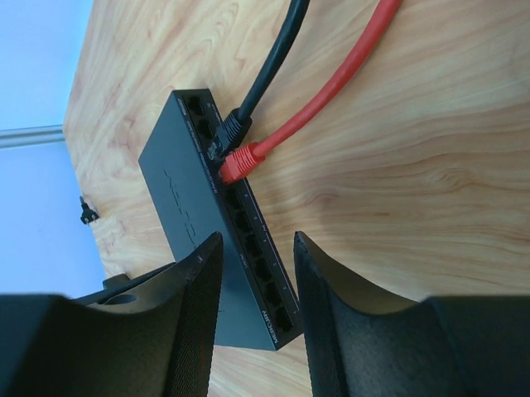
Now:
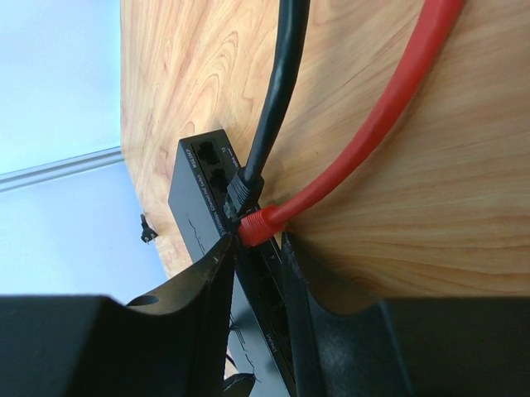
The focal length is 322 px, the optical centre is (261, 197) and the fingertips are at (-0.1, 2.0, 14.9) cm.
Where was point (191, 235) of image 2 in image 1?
[164, 186]
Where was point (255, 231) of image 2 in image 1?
[239, 165]
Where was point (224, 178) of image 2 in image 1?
[208, 128]
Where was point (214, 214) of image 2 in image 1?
[200, 154]
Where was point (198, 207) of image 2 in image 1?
[181, 152]
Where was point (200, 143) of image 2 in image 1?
[190, 96]
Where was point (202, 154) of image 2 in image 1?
[191, 105]
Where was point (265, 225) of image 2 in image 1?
[250, 157]
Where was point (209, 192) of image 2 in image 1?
[196, 136]
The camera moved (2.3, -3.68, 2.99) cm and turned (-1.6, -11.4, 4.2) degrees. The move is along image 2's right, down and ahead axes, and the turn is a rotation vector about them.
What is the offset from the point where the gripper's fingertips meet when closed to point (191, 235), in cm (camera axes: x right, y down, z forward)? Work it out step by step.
In image 1: (164, 186)
Lens distortion: small
With the camera's turn undone = (164, 186) rotated by (1.6, 11.4, -4.2) degrees = (230, 182)
Disparity in y = 182 - 235 = -53 px
Pixels from centre = 182 - 197 = -15 px
Depth = (focal length · move down - pixels from centre · move ahead) / disparity = (322 · (-3.68) - (-15) · 2.99) / (-53) = (-1184.96 - (-44.85)) / (-53) = -1140.11 / (-53) = 21.5 cm
Right of the camera = (x - centre x) · depth / focal length = (191 - 261) · 21.5 / 322 = -4.7 cm
Down from the camera = (y - centre y) · depth / focal length = (235 - 197) · 21.5 / 322 = 2.5 cm
From the fingertips = (right, down, depth) - fingertips = (-4.7, 2.5, 21.5) - (-0.1, 2.0, 14.9) = (-4.6, 0.5, 6.6) cm
Between the fingers? no
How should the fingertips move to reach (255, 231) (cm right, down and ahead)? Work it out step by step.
In image 1: (239, 165)
Lens distortion: small
With the camera's turn undone = (239, 165) rotated by (1.6, 11.4, -4.2) degrees = (301, 155)
Disparity in y = 155 - 231 = -76 px
Pixels from centre = 155 - 197 = -42 px
Depth = (focal length · move down - pixels from centre · move ahead) / disparity = (322 · (-3.68) - (-42) · 2.99) / (-76) = (-1184.96 - (-125.58)) / (-76) = -1059.38 / (-76) = 13.9 cm
Right of the camera = (x - centre x) · depth / focal length = (255 - 261) · 13.9 / 322 = -0.3 cm
Down from the camera = (y - centre y) · depth / focal length = (231 - 197) · 13.9 / 322 = 1.5 cm
From the fingertips = (right, down, depth) - fingertips = (-0.3, 1.5, 13.9) - (-0.1, 2.0, 14.9) = (-0.2, -0.5, -1.0) cm
Between the fingers? maybe
